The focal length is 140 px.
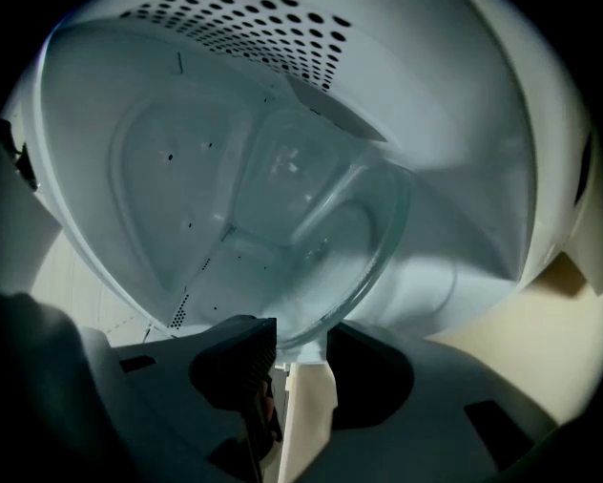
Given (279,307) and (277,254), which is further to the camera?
(277,254)

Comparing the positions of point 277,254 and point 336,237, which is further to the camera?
point 277,254

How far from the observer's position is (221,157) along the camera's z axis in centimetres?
17.8

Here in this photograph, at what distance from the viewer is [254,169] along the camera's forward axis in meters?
0.258

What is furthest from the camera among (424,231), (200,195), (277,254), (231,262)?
(277,254)

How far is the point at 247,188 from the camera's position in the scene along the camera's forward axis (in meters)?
0.284

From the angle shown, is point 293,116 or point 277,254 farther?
point 277,254

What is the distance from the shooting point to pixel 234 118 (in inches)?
5.52

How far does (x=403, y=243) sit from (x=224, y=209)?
0.302 metres

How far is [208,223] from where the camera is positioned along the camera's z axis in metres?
0.238

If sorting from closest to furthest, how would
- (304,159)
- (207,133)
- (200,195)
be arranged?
(207,133) < (200,195) < (304,159)

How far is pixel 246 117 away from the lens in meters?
0.157

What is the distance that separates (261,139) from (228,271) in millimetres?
262

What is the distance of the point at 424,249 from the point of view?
0.083m

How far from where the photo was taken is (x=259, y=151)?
235 mm

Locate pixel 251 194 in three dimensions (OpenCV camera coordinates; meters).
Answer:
(-0.107, -0.102, 0.293)

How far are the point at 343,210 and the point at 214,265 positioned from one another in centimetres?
26.2

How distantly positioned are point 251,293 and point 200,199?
200 mm

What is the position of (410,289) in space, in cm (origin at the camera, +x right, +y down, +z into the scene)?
(7.3, 3.1, 8.0)

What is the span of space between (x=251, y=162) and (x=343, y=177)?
0.175m

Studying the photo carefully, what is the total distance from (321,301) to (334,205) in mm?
165

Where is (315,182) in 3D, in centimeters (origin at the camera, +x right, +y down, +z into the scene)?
(2.7, -11.6, 27.4)

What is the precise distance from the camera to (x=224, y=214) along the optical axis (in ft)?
0.926
